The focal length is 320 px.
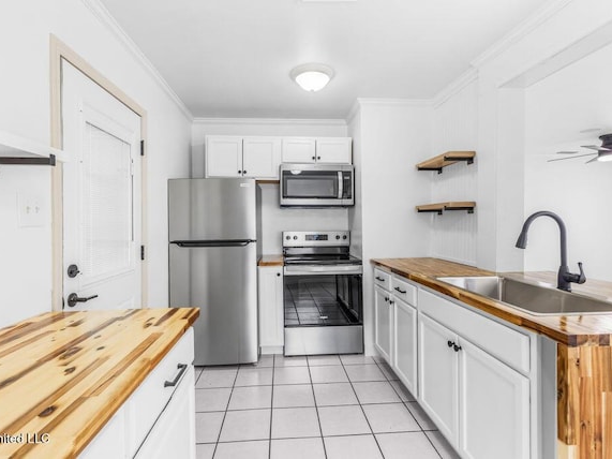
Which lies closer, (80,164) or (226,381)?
(80,164)

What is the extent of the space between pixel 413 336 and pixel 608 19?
1900 millimetres

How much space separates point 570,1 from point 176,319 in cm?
240

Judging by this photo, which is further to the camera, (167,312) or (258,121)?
(258,121)

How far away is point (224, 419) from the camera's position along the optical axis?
6.73 feet

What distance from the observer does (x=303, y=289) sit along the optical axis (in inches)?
119

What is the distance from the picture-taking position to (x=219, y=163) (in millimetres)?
3249

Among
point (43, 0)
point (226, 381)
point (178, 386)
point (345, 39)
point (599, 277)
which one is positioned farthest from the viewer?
point (599, 277)

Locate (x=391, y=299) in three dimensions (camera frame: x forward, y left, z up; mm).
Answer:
(2520, -664, -546)

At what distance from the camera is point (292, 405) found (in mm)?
2203

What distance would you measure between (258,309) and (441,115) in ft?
8.20

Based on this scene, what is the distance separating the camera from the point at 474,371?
148cm

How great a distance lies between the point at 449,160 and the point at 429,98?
2.81 ft

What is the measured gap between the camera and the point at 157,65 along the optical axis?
236 centimetres

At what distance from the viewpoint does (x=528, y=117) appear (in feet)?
7.45

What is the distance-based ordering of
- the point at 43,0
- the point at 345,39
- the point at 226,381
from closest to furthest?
the point at 43,0 < the point at 345,39 < the point at 226,381

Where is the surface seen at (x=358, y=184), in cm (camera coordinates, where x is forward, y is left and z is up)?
(324, -52, 45)

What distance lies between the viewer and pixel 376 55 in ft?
7.57

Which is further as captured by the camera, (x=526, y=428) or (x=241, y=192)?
(x=241, y=192)

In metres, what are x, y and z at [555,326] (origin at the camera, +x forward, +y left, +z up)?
(1.06, -0.80, -0.31)

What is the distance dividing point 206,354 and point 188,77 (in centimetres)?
233

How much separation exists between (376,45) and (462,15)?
0.52 metres

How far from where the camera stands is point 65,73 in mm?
1439
